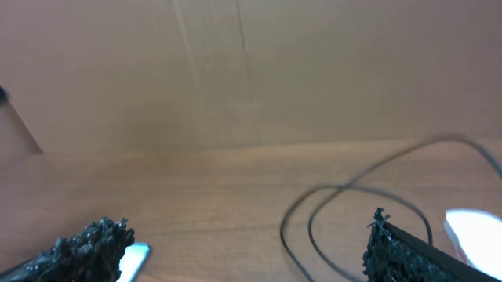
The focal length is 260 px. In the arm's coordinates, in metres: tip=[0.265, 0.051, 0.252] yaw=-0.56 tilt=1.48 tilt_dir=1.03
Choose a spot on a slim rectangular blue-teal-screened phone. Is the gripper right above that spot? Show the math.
Slim rectangular blue-teal-screened phone: at (133, 258)
Going straight down, the gripper lands: below the image
Offset right in the image: about -0.244 m
Offset up in the image: about 0.196 m
Image right, in the arm's axes = (cos(yaw), sin(yaw)) = (cos(-0.56), sin(-0.56)) = (0.847, -0.531)
Image up, in the arm's axes = (-sin(yaw), cos(yaw)) = (0.531, 0.847)
Move = offset right * image right + offset up * image up = -0.244 * (0.847, -0.531) + 0.196 * (0.531, 0.847) = (-0.103, 0.296) m
Goal = tip + move = (0.265, 0.051) + (-0.103, 0.296) = (0.162, 0.347) m
Length of the move = sqrt((-0.103)^2 + 0.296^2) = 0.313 m
Lined up (within 0.02 m)? 0.313 >= 0.02, so no
